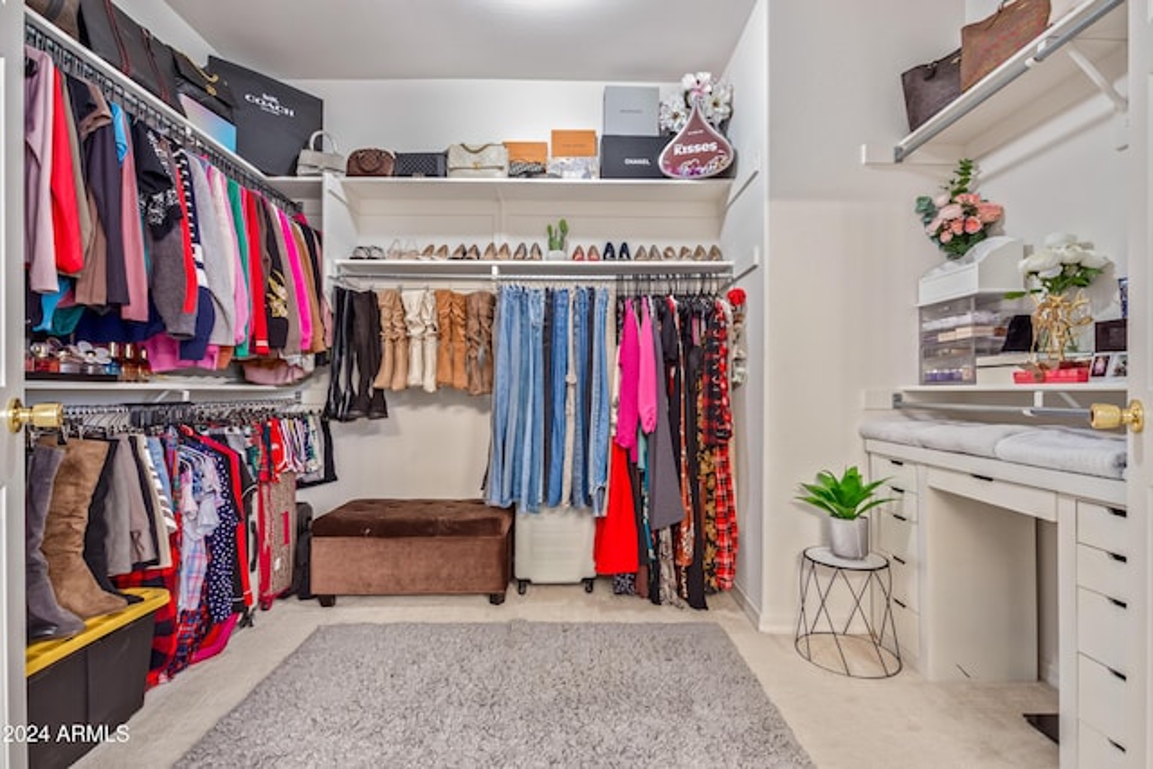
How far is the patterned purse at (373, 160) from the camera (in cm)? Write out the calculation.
Edges: (346, 161), (395, 161)
Actual size ≈ 24.5 cm
Size in the image = 395 − 346 = 49 px
Focal length ≈ 590 px
Depth = focal length × actual size ÷ size in the image = 590 × 24.5 ÷ 49 = 295.0 cm
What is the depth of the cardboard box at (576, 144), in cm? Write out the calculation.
Edges: (550, 144), (597, 144)
Actual size ≈ 24.1 cm
Size in the image = 597 − 550 = 47 px
Depth = focal length × actual size ÷ size in the image = 590 × 24.1 ÷ 47 = 302.5 cm
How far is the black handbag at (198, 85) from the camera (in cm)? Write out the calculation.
Edges: (171, 49), (232, 123)
Actual size ≈ 38.4 cm
Size in the image = √((232 − 171)² + (123 − 49)²) = 96 px
Depth = focal length × actual size ÷ size in the image = 590 × 38.4 ÷ 96 = 236.0 cm
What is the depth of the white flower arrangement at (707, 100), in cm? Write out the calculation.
Edges: (660, 104), (732, 103)
Actual size ≈ 34.6 cm
Size in the image = √((732 − 660)² + (104 − 103)²) = 72 px
Depth = focal length × actual size ÷ size in the image = 590 × 34.6 ÷ 72 = 283.5 cm
